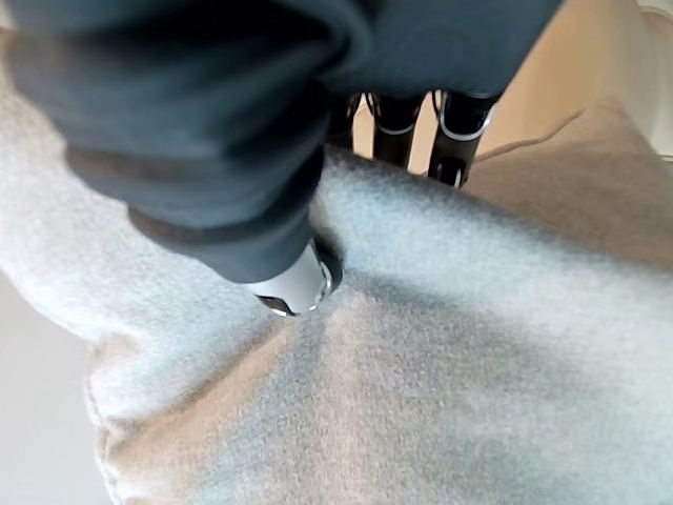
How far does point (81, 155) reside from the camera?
0.050m

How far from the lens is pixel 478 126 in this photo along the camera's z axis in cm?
11.5

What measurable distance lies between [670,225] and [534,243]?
0.068m

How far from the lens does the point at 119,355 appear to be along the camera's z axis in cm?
12.3

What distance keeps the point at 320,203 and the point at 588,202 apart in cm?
12.4

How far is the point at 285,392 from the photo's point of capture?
12.2cm

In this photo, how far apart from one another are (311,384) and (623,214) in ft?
0.496

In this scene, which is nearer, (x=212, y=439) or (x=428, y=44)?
(x=428, y=44)

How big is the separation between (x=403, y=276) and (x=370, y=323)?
2.2 cm

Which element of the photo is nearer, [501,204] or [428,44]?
[428,44]

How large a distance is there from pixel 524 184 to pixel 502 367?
83mm

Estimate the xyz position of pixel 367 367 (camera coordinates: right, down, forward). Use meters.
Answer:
(0.018, 0.037, 0.126)

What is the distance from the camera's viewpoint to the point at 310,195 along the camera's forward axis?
0.073m

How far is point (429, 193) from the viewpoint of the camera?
0.107m

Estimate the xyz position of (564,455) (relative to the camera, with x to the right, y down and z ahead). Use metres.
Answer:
(0.095, 0.072, 0.129)

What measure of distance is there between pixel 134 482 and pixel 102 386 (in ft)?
0.126

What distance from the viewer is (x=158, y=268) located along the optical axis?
0.113 m

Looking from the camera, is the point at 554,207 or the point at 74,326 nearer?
the point at 74,326

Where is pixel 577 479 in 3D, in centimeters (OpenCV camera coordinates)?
(10.0, 8.2, 12.9)

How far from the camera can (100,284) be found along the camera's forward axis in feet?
0.356

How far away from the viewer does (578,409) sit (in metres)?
0.132

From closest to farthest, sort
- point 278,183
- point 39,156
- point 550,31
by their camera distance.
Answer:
point 278,183, point 39,156, point 550,31

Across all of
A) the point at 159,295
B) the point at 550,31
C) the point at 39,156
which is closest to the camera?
the point at 39,156
